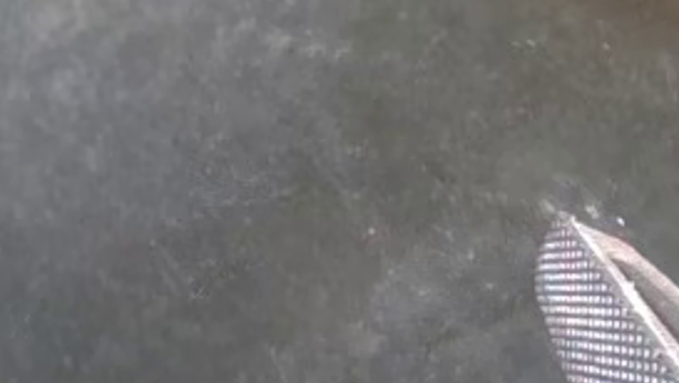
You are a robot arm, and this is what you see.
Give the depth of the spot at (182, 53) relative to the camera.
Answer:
I'd estimate 270 mm.
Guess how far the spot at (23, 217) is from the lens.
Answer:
The camera is 246 mm from the spot at (23, 217).
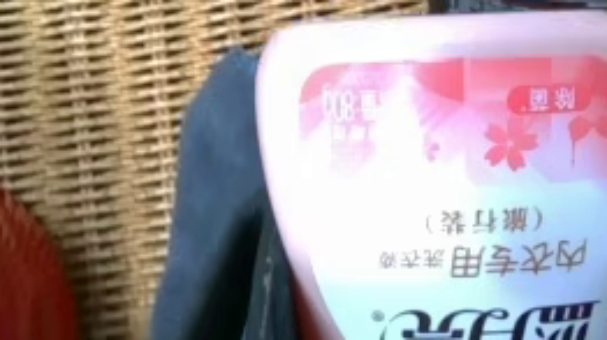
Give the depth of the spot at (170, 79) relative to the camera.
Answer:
I'd estimate 279 mm.
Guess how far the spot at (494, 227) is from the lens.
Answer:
The camera is 90 mm from the spot at (494, 227).
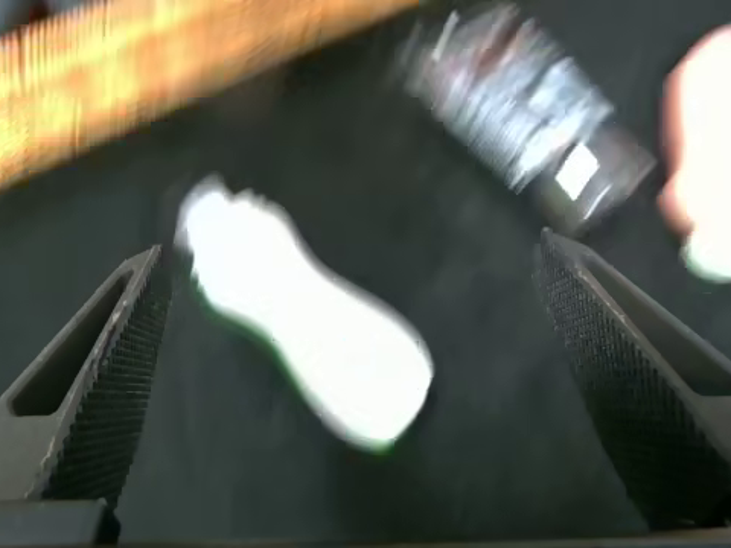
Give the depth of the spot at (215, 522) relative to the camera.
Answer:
I'd estimate 229 mm.
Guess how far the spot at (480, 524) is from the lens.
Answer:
The camera is 245 mm from the spot at (480, 524).
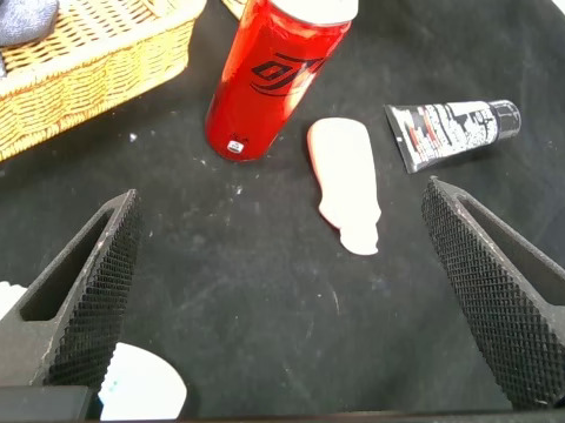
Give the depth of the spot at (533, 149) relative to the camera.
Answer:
I'd estimate 468 mm.
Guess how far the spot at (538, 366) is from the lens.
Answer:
The camera is 82 mm from the spot at (538, 366).
